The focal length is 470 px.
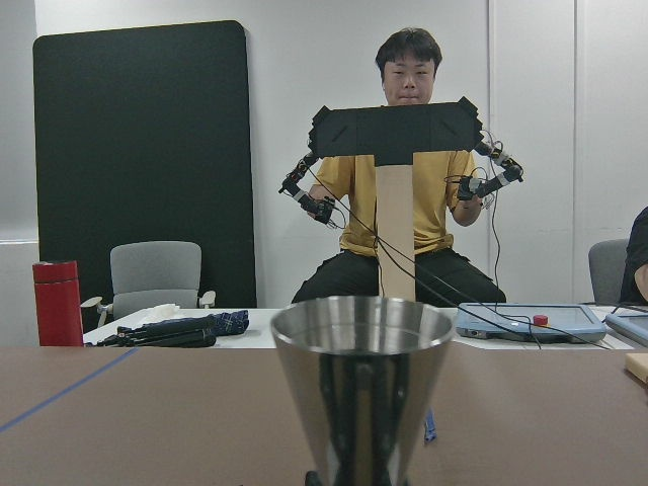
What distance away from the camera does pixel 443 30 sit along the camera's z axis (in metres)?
2.377

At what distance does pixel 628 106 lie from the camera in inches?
92.13

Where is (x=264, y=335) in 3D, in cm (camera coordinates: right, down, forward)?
(-14.0, 21.1, 110.5)

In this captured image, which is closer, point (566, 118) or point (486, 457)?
point (486, 457)

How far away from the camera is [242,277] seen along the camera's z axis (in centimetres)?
247.1

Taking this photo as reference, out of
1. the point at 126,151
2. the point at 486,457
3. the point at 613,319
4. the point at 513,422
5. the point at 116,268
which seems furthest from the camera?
the point at 126,151

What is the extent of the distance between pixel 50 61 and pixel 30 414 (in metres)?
2.585

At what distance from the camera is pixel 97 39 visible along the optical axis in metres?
2.462

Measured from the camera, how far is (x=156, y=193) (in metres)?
2.471

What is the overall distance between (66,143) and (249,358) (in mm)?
2360

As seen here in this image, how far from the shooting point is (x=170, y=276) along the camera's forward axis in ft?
7.751

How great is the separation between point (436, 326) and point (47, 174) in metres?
2.762

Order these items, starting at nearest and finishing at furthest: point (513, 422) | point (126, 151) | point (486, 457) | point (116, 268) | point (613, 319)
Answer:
point (486, 457), point (513, 422), point (613, 319), point (116, 268), point (126, 151)

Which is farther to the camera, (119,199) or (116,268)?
(119,199)

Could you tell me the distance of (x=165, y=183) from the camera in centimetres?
246.4

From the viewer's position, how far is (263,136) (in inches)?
98.38

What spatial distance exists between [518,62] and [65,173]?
95.33 inches

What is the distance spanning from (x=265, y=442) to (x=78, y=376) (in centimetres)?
31.2

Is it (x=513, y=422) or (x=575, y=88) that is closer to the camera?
(x=513, y=422)

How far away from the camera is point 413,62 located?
1543 mm

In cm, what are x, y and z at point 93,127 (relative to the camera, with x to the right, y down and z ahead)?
(-121.6, -62.5, 247.7)

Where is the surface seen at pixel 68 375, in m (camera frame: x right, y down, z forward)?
(-0.323, 0.163, 0.593)

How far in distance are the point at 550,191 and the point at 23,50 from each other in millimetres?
2930
